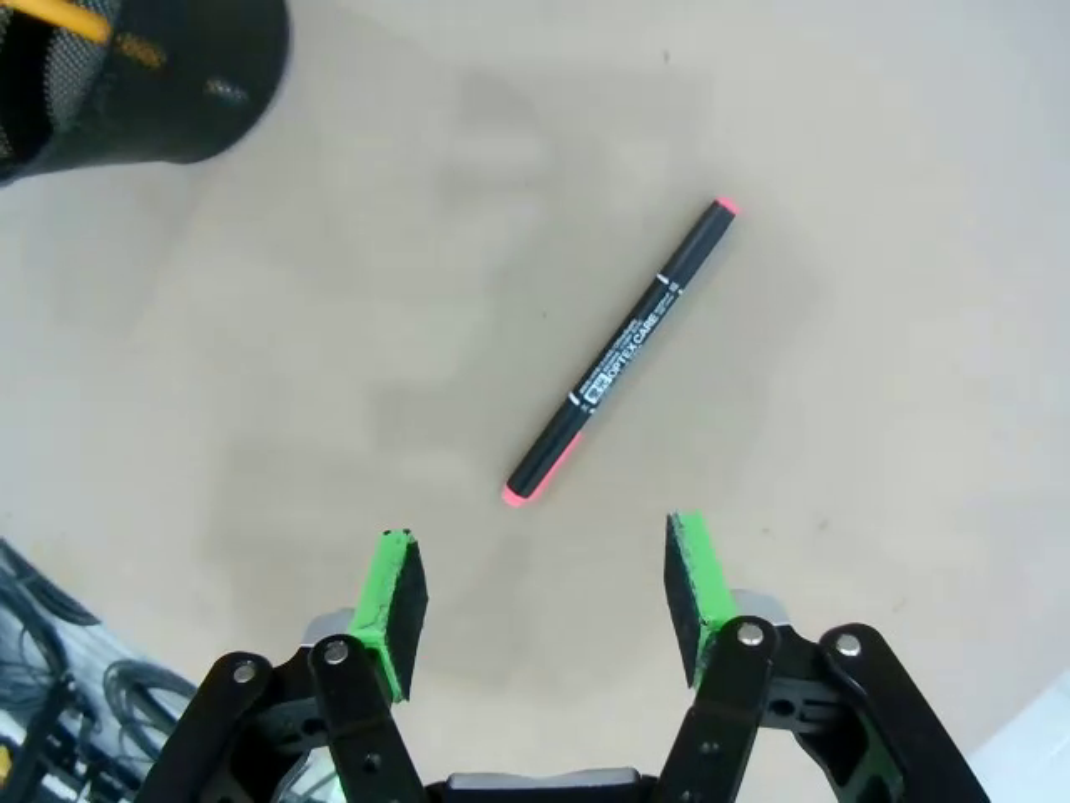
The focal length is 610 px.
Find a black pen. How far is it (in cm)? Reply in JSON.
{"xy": [559, 439], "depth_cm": 21.5}
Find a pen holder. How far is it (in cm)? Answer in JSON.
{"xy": [179, 76], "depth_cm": 12.2}
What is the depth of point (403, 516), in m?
0.238
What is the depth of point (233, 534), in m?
0.246
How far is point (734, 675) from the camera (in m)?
0.086
